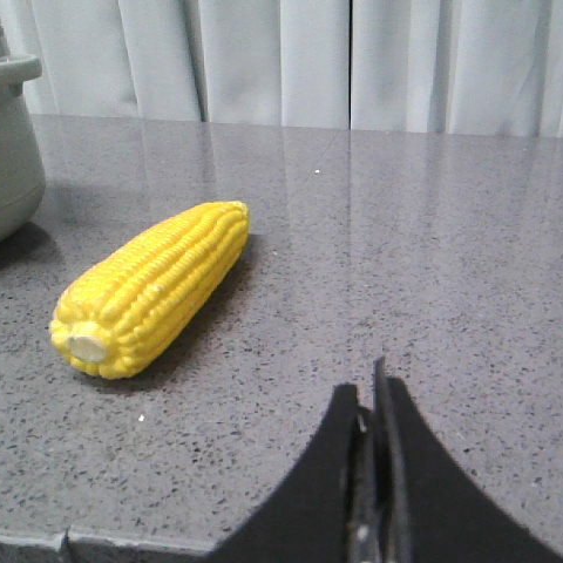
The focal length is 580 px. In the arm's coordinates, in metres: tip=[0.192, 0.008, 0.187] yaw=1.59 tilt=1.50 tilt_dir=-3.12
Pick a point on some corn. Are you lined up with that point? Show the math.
Corn: pixel (124, 310)
Going straight down, the gripper lands: below the picture
Offset right in the picture ≈ -0.106 m
Offset up in the picture ≈ 0.124 m
Picture right, in the arm's axes = (cos(yaw), sin(yaw)) = (cos(1.59), sin(1.59)) = (-0.019, 1.000)
Picture up, in the arm's axes = (-sin(yaw), cos(yaw)) = (-1.000, -0.019)
Move = offset right * picture right + offset up * picture up = -0.106 * (-0.019, 1.000) + 0.124 * (-1.000, -0.019) = (-0.122, -0.108) m
Goal = tip + move = (0.192, 0.008) + (-0.122, -0.108) = (0.070, -0.100) m
Length of the move = sqrt((-0.122)^2 + (-0.108)^2) = 0.163 m
Lined up (within 0.02 m)? 0.163 >= 0.02, so no
